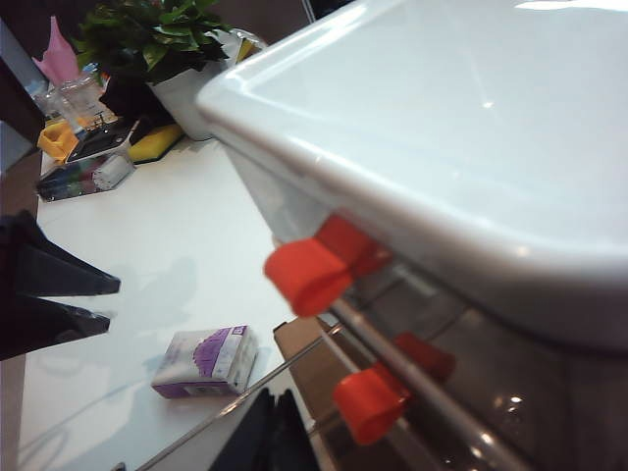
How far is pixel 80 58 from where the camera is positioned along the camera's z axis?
2.630ft

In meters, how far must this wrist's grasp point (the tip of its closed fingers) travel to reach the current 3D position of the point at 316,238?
0.037

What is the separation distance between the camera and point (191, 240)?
586 mm

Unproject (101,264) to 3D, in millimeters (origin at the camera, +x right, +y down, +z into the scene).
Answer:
(-303, 42, 623)

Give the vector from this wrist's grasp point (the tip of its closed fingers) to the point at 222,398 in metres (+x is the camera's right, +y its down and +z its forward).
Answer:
(-0.069, 0.095, 0.264)

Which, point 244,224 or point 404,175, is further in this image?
point 244,224

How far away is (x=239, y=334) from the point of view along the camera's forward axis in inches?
14.44

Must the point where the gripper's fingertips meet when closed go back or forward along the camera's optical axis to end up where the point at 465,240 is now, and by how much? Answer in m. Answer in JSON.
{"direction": "back", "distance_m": 0.047}

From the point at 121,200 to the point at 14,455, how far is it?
18.78 inches

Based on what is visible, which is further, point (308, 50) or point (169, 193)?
point (169, 193)

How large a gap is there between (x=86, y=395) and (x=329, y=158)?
447mm

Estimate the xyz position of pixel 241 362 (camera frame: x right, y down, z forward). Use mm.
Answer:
(-62, 103, 359)

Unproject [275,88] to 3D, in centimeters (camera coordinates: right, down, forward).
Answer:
(-1.1, -3.6, 11.2)

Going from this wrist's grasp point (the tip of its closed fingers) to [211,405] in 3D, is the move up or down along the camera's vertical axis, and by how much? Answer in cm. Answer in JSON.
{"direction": "down", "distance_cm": 10.1}

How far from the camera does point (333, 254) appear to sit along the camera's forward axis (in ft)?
0.298

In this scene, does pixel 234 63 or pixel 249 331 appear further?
pixel 234 63

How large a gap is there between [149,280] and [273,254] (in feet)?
1.625

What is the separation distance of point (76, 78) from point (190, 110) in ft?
1.944

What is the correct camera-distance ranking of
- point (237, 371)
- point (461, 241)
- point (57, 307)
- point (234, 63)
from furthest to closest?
point (234, 63)
point (237, 371)
point (57, 307)
point (461, 241)

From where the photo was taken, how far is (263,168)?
102 millimetres

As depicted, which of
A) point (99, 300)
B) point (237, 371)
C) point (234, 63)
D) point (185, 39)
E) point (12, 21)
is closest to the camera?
point (237, 371)

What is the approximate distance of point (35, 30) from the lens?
9.769 ft

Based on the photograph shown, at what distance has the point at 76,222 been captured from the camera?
30.82 inches

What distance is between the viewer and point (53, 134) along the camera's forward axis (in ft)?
3.780

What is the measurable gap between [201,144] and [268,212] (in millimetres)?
791

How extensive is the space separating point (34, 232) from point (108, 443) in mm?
182

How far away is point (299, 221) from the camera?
0.353 feet
